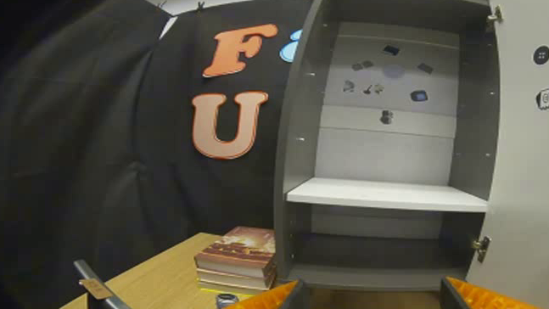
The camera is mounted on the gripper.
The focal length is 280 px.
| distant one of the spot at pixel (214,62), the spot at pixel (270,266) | the spot at pixel (214,62) |
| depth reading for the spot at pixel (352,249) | 617 millimeters |
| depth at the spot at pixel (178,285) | 572 millimeters |
